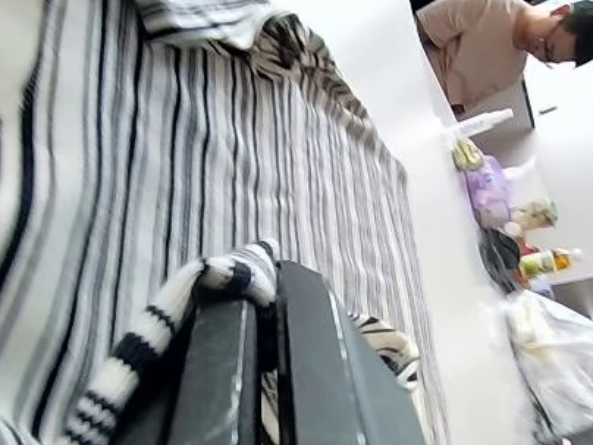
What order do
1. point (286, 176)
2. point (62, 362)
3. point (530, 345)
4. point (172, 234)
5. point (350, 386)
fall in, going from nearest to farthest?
point (350, 386) → point (62, 362) → point (172, 234) → point (286, 176) → point (530, 345)

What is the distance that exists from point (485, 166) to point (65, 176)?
0.956 metres

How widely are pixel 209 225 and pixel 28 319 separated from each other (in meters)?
0.081

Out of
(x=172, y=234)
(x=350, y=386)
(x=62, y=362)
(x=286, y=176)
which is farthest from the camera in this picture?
(x=286, y=176)

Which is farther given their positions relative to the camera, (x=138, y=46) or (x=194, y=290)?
(x=138, y=46)

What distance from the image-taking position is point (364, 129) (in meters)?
0.380

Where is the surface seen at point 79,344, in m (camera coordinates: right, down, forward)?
(-0.059, 0.033, 0.117)

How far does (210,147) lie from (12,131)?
8.4cm

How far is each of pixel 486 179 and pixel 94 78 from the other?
3.032 ft

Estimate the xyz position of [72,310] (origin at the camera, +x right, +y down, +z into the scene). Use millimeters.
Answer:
(-61, 24, 118)

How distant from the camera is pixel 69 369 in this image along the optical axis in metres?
0.113

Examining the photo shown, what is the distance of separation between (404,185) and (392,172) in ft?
0.101

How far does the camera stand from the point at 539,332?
0.879 metres

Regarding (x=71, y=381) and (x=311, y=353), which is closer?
(x=311, y=353)

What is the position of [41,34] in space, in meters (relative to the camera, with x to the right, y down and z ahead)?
(-0.078, -0.058, 0.137)

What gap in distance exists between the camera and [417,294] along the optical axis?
15.68 inches

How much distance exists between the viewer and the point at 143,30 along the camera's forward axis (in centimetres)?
17.7

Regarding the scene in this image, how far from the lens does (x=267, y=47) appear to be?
0.827 ft

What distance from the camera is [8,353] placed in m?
0.101

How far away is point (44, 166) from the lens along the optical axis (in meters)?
0.123

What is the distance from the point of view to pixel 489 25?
62.43 inches

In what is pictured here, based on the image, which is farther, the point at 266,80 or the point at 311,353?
the point at 266,80

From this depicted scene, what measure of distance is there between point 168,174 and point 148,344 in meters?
0.108
